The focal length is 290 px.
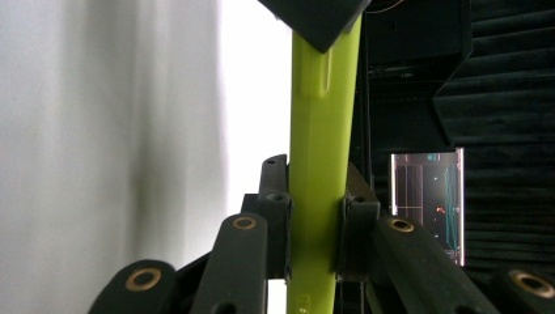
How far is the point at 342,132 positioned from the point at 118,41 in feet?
0.334

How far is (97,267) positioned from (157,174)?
0.151 feet

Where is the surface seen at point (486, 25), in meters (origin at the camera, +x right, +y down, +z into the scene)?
(1.098, -0.693, 1.488)

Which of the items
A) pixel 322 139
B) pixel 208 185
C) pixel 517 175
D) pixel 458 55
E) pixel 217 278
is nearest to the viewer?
pixel 217 278

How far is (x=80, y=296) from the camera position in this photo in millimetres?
98

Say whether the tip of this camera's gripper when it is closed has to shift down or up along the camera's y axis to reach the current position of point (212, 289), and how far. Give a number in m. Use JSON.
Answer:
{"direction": "down", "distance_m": 0.016}

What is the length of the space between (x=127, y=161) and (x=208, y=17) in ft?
0.372

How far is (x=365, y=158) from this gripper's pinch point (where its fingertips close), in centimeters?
97.9

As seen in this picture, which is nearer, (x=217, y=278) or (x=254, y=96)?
(x=217, y=278)

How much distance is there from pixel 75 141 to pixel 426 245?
11.2cm

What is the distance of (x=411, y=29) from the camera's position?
3.699ft

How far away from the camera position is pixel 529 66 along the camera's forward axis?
1.430 meters

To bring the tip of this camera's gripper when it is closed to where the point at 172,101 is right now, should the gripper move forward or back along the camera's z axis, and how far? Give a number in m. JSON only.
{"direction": "forward", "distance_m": 0.034}

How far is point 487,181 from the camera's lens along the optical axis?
1490 mm

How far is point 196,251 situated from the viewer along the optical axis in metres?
0.163

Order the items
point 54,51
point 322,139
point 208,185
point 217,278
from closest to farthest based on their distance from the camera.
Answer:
point 217,278 < point 322,139 < point 54,51 < point 208,185

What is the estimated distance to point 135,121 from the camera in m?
0.124

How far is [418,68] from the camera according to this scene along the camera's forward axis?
4.299 ft

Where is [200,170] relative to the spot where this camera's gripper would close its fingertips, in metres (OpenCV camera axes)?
(-0.055, 0.002, 0.057)

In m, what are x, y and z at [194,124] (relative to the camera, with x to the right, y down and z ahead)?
(-0.048, -0.019, 0.165)

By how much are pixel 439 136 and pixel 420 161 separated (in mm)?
142

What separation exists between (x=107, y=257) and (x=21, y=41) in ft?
0.256

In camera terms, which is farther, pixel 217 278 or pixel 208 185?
pixel 208 185

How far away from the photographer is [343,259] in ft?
0.260

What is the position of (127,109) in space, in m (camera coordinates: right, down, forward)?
(-0.063, -0.020, 0.120)

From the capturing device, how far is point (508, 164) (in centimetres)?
146.0

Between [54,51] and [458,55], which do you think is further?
[458,55]
